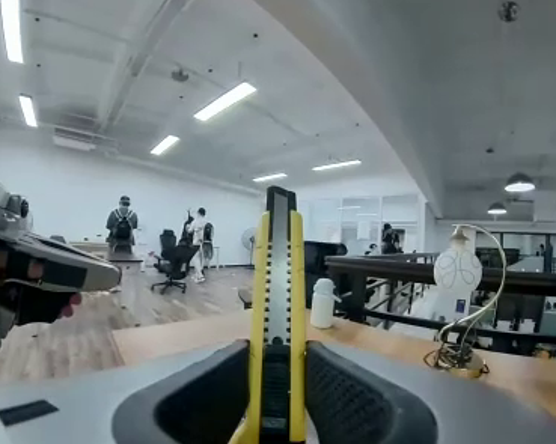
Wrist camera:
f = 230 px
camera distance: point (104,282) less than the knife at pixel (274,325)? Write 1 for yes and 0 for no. 0
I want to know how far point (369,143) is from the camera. 16.2 ft
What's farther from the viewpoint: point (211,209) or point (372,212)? point (211,209)
